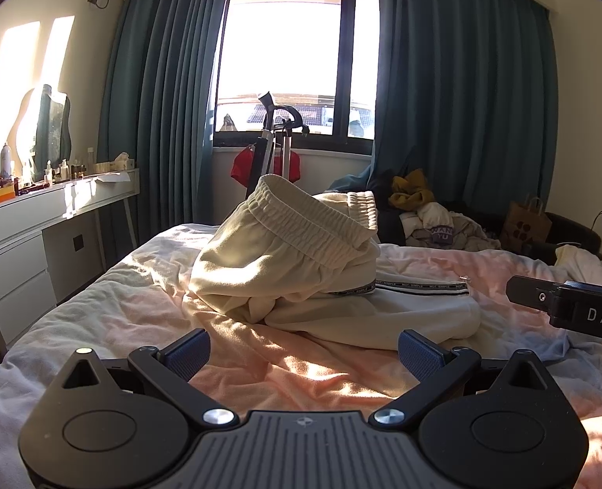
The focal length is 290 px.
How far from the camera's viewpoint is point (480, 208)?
1.634 meters

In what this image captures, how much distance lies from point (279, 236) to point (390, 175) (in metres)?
1.258

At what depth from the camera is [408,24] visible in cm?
129.2

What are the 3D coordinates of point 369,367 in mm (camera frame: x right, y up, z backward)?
(85, -152, -334)

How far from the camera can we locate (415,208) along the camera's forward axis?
1.253m

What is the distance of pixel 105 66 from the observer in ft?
4.627

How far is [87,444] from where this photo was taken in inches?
1.50

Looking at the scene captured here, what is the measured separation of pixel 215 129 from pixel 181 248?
4.592 feet

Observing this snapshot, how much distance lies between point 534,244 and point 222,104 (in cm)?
194.1

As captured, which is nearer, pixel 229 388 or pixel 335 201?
pixel 229 388

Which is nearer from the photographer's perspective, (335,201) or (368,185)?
(335,201)

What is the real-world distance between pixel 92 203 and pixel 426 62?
1.989 metres

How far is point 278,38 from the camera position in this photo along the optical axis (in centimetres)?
159.7

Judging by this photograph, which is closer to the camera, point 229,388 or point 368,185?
point 229,388

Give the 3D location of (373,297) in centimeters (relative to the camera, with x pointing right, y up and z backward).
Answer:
(12.7, -9.2, -49.8)

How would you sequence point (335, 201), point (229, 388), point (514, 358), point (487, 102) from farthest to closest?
point (487, 102) → point (335, 201) → point (229, 388) → point (514, 358)

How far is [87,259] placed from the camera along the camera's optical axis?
160.7cm

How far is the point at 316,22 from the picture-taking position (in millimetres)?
1552

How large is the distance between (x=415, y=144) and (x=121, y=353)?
1636 millimetres

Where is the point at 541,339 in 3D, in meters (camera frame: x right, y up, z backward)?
(0.440, -0.165, -0.377)

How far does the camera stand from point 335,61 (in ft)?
5.375

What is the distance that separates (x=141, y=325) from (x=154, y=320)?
0.072 ft

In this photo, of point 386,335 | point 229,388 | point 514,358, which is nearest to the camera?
point 514,358
